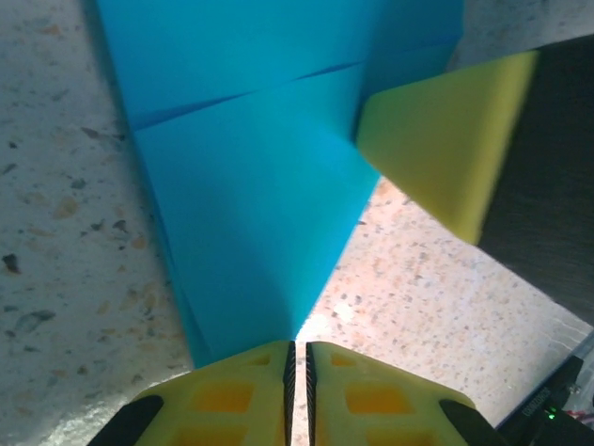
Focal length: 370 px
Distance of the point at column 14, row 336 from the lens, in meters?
Approx. 0.065 m.
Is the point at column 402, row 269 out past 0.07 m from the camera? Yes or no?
Yes.
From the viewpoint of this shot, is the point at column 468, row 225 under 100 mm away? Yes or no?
Yes.
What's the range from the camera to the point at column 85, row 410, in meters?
Approx. 0.078 m.
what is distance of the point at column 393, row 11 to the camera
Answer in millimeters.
Approx. 90 mm.
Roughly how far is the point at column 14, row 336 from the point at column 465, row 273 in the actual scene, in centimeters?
Approx. 16.1 cm.
